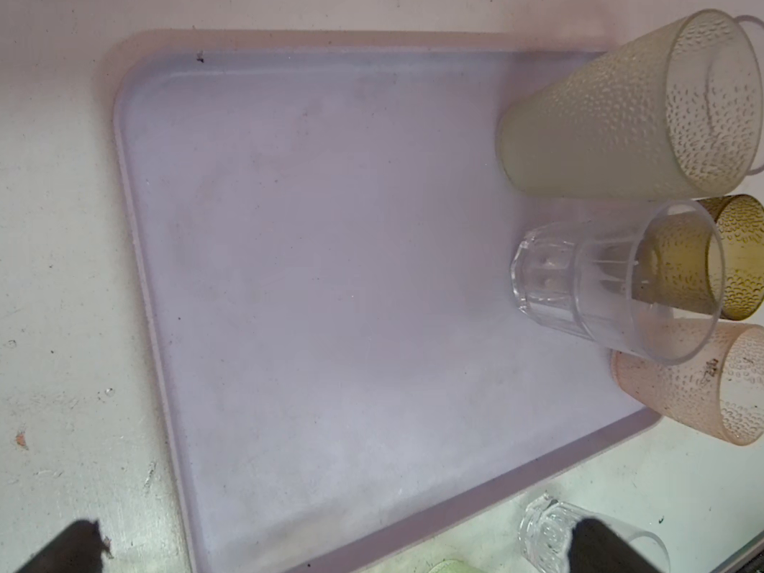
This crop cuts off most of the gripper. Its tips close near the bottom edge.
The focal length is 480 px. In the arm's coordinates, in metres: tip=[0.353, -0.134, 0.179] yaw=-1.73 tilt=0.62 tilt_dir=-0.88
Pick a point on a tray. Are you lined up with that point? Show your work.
Tray: pixel (371, 399)
Spot straight below the gripper: (194, 381)
Gap right in the image ~ 0.101 m
Gap up in the image ~ -0.020 m
Image right, in the arm's axes = (cos(yaw), sin(yaw)) = (cos(-1.73), sin(-1.73)) = (-0.159, -0.987)
Image up, in the arm's axes = (-sin(yaw), cos(yaw)) = (0.987, -0.159)
Move = gap right * image right + gap up * image up = 0.101 * (-0.159, -0.987) + (-0.020) * (0.987, -0.159) = (-0.036, -0.097) m
Goal = tip + move = (0.353, -0.134) + (-0.036, -0.097) = (0.317, -0.231) m
Length of the move = sqrt((-0.036)**2 + (-0.097)**2) = 0.103 m
Lined up (within 0.02 m)? 0.103 >= 0.02, so no
